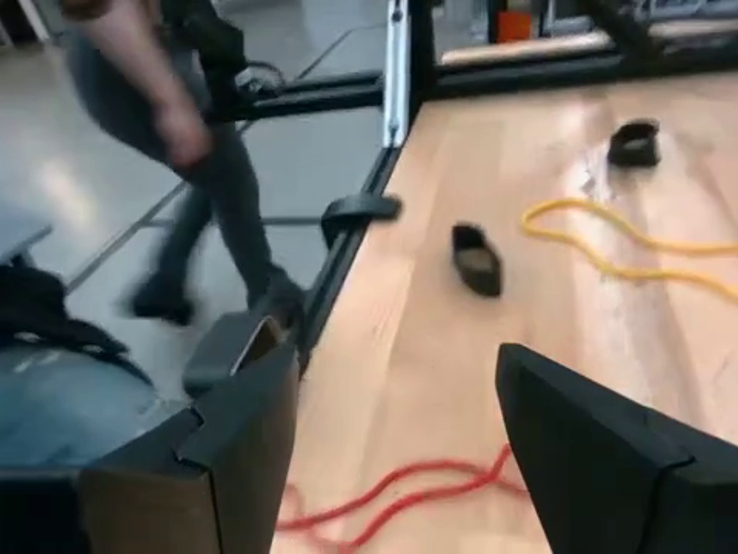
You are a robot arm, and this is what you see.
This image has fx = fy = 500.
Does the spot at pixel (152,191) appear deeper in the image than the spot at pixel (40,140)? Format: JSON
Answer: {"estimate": false}
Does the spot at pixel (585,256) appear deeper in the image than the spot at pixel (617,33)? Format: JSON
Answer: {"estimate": false}
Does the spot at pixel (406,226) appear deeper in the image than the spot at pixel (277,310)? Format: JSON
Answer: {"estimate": true}
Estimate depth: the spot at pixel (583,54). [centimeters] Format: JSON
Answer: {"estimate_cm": 52.8}
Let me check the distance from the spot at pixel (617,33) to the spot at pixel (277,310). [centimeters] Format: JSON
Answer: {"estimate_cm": 43.2}
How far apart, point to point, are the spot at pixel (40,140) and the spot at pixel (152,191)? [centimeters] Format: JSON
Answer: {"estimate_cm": 188.2}
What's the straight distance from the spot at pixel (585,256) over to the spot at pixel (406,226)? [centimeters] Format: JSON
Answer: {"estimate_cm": 12.3}
